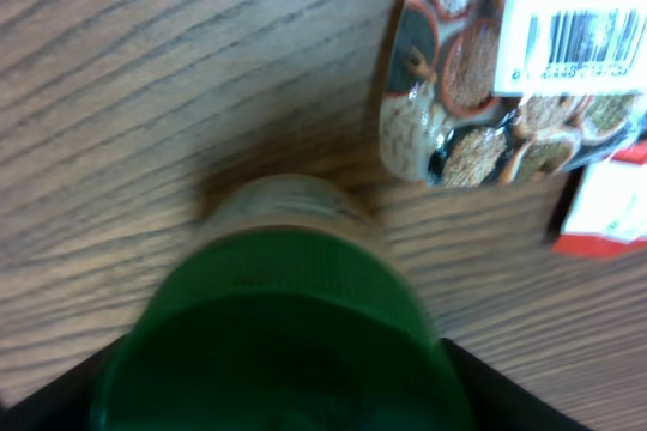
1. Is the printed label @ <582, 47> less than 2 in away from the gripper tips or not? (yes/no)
no
